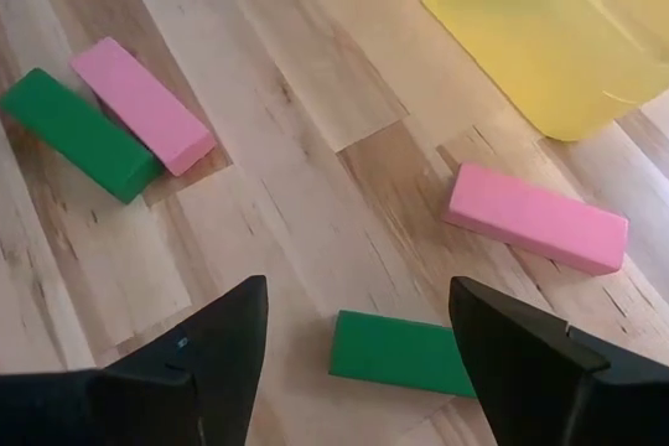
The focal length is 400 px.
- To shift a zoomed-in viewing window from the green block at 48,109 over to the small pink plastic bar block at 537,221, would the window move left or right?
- Right.
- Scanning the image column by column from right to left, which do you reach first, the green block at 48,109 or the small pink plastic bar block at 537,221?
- The small pink plastic bar block.
